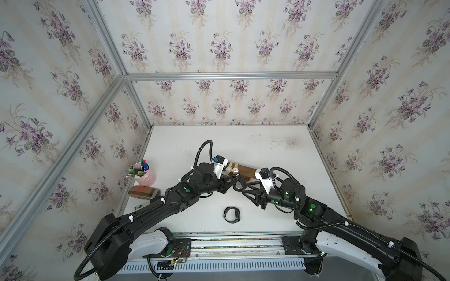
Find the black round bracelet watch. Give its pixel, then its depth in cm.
(237, 218), 78.3 cm
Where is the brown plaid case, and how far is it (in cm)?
(143, 192), 86.6 cm
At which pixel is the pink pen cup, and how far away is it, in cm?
(141, 171), 84.2 cm
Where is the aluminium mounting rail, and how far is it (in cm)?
(261, 245), 75.4 cm
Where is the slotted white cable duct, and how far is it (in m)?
(122, 265), 0.434 m
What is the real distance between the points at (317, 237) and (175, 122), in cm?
104.3
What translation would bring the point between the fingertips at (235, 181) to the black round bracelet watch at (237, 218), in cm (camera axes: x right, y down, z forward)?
1.0, 17.3, 2.1
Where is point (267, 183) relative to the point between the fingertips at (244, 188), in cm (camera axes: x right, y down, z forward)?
7.5, -4.0, -7.9
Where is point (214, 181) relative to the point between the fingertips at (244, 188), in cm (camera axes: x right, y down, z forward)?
-12.0, -3.6, -2.6
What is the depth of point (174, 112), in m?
1.165
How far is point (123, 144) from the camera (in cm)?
96.5
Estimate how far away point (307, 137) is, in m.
1.163
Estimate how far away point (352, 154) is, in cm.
89.9
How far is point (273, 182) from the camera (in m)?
0.618
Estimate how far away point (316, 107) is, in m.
1.157
